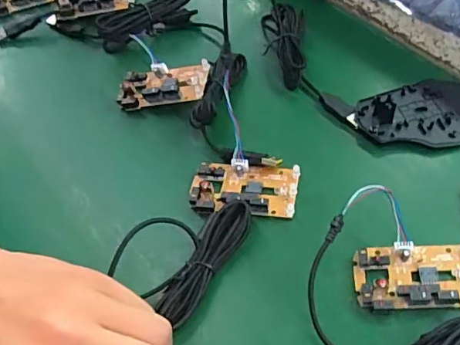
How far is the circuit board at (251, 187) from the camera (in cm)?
33.7
